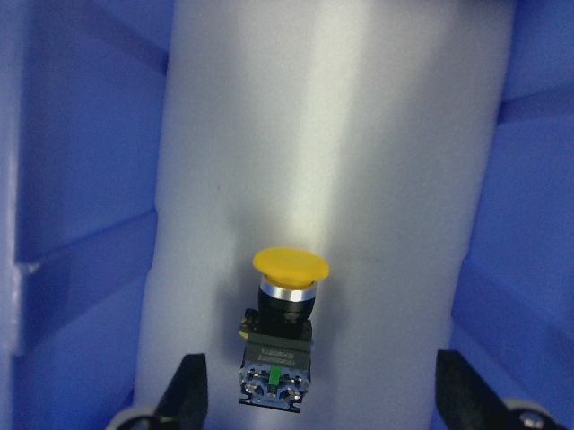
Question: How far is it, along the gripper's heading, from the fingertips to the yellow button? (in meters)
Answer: 0.061 m.

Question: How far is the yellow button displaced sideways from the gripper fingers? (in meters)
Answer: 0.009 m left.

